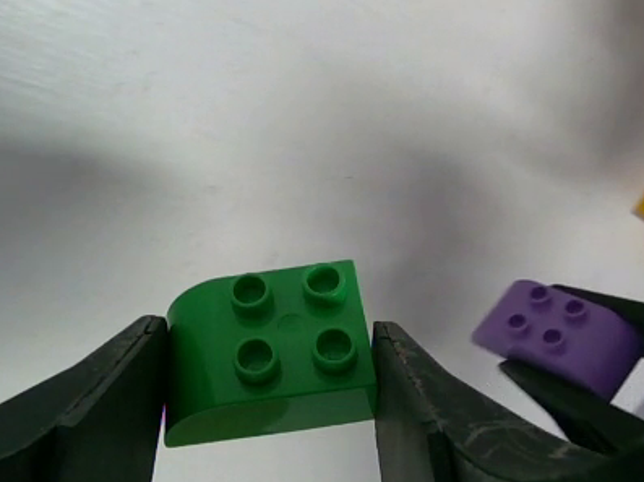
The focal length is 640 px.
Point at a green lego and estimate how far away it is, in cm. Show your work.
Location: (270, 346)
Opposite edges: (252, 275), (273, 432)
Size in pixels = sqrt((273 - 252)^2 + (432 - 275)^2) = 158 px
True size: about 3.5 cm
Distance = focal length * true size / size in pixels = 640 * 3.5 / 158 = 14.2 cm
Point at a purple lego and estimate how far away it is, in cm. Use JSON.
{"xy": [540, 325], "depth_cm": 26.1}
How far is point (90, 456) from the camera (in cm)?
7.1
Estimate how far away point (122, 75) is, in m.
0.190
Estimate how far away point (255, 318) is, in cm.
13.8
